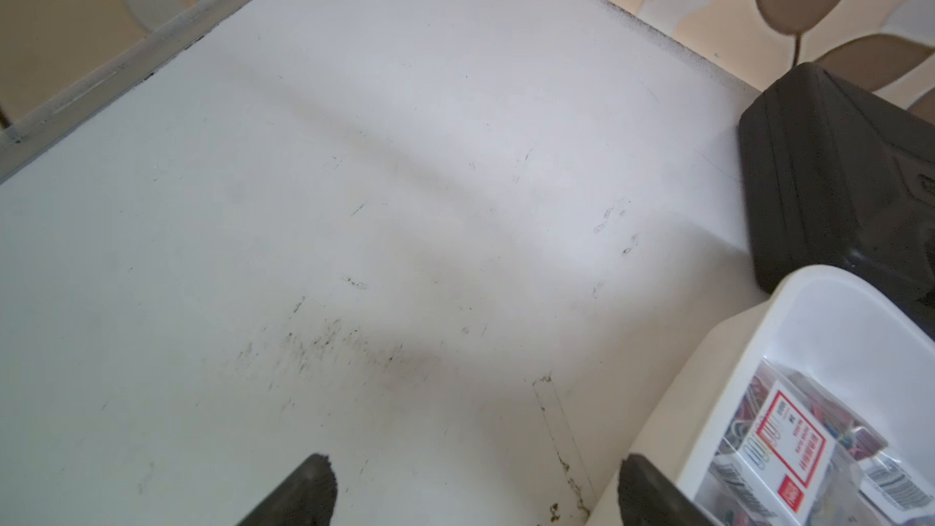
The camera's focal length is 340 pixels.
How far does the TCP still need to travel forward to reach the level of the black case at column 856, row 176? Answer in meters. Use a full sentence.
Measured along the approach axis, the fingertips are short of the black case at column 856, row 176 by 0.177 m.

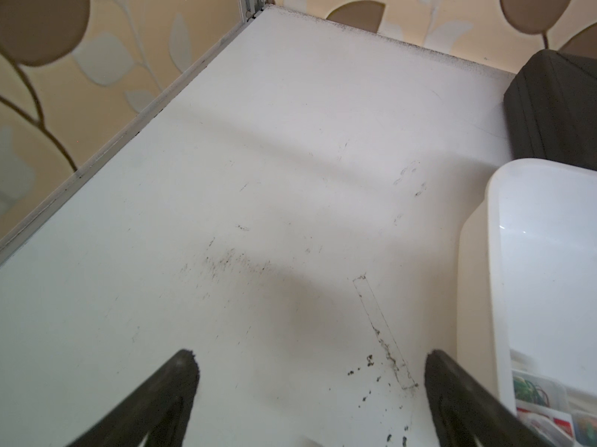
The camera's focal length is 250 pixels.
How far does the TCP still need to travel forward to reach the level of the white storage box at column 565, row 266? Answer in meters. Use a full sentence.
Measured along the approach axis, the fingertips are short of the white storage box at column 565, row 266 by 0.124 m.

